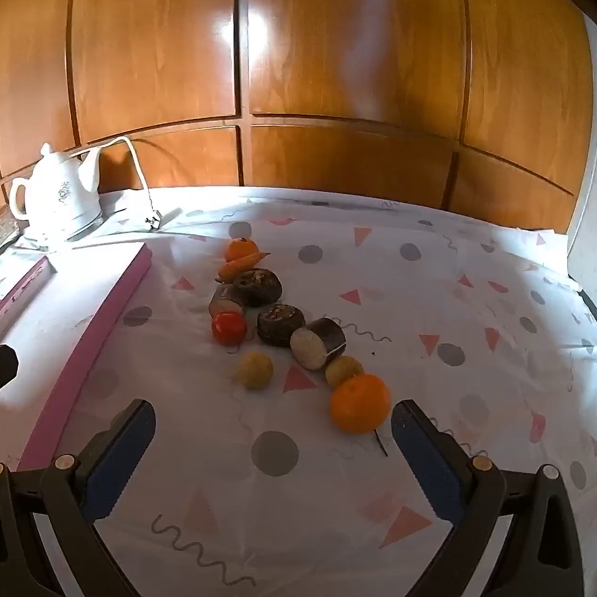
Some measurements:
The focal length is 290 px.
Q: In camera-relative terms, what left/right, up/down and forward/back movement carries the carrot located at <238, 266> to the position of the white electric kettle located at <61, 200>?
A: Left by 318 millimetres, up by 141 millimetres and forward by 65 millimetres.
Q: Is the red tomato located at <228, 325> narrow enough for gripper fingers that max out at 10 millimetres? True or false?
A: False.
Q: In the wrist camera image, does the white electric kettle need to be moved right or left to be at the red tomato located at <228, 325>?
A: Right.
Q: which direction in depth does the red tomato located at <228, 325> travel to get to the white electric kettle: farther from the camera or closer to it?
A: Farther.
Q: To reach the white electric kettle, which vertical direction in the picture must the red tomato located at <228, 325> travel?
A: Up.
